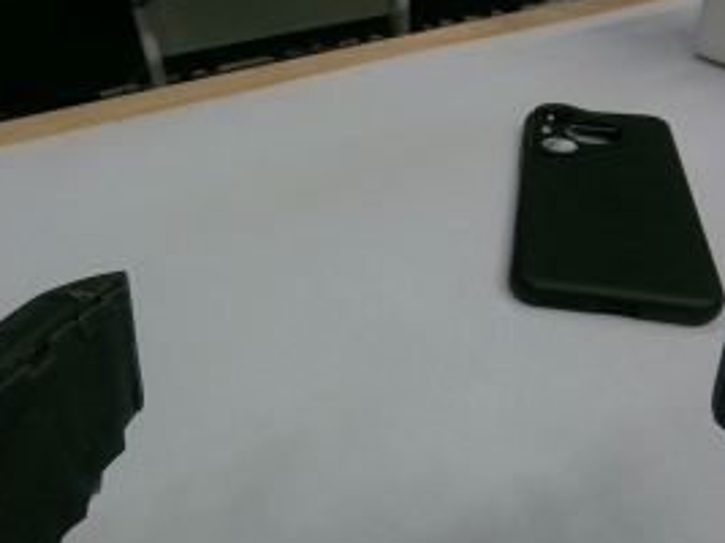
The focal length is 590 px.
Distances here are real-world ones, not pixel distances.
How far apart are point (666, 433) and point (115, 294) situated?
0.166 m

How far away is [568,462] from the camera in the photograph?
0.565 feet

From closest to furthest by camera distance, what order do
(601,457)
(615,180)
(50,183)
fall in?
(601,457) < (615,180) < (50,183)

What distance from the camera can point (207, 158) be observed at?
332 millimetres

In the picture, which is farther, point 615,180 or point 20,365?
point 615,180

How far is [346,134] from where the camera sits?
0.348 metres

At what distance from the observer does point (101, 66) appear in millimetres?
1544

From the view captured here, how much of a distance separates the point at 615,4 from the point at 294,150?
0.441m

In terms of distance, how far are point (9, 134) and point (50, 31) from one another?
127.2 cm

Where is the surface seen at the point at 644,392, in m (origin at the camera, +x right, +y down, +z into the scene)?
(0.093, 0.040, 0.191)

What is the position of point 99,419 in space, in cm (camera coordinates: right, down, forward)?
(-3.6, 2.0, 8.0)

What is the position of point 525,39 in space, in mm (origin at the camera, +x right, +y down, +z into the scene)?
(129, -183, 464)

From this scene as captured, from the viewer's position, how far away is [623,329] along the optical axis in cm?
21.3

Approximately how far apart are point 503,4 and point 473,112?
242.4cm

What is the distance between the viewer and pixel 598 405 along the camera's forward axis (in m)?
0.187

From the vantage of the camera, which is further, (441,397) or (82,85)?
(82,85)

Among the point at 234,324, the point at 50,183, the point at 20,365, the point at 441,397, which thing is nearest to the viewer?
the point at 20,365

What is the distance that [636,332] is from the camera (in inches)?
8.33

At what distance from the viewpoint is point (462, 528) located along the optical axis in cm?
15.8

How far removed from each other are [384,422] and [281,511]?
42 millimetres

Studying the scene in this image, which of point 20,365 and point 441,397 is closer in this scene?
point 20,365

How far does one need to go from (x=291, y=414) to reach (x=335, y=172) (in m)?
0.156

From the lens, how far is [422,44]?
0.524 meters
